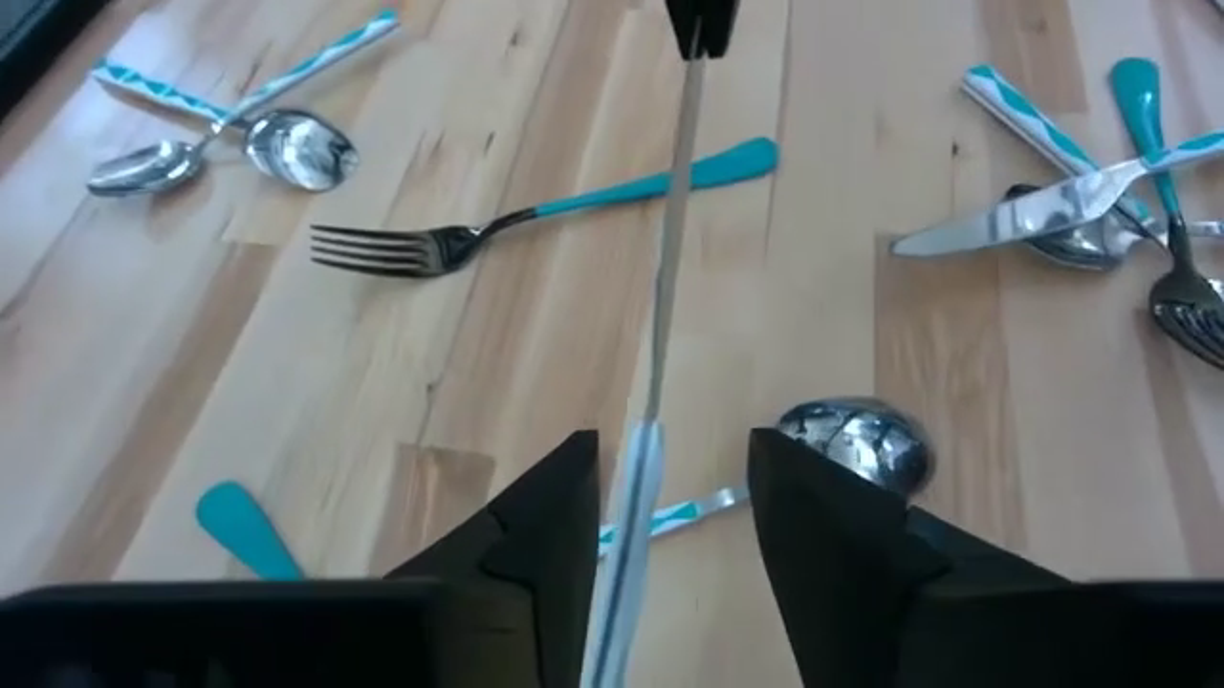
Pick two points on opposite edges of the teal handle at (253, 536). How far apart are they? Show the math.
Actual size ≈ 1.6 cm
Endpoints: (235, 554), (269, 521)
Apparent size = √((269 - 235)² + (554 - 521)²) = 47 px
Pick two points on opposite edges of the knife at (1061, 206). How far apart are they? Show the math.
Actual size ≈ 1.9 cm
Endpoints: (1054, 183), (1069, 229)
Apparent size = √((1069 - 1054)² + (229 - 183)²) = 48 px
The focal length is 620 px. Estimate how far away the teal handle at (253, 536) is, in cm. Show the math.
Distance = focal length × actual size / apparent size = 620 × 1.6 / 47 = 21.1 cm
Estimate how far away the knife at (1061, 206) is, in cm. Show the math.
Distance = focal length × actual size / apparent size = 620 × 1.9 / 48 = 24.5 cm
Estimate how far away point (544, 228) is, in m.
0.28
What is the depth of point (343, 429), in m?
0.24
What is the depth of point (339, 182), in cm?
30.5
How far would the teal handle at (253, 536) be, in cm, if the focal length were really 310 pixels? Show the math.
Distance = focal length × actual size / apparent size = 310 × 1.6 / 47 = 10.6 cm
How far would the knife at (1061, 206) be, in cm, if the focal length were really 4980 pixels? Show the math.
Distance = focal length × actual size / apparent size = 4980 × 1.9 / 48 = 197.1 cm
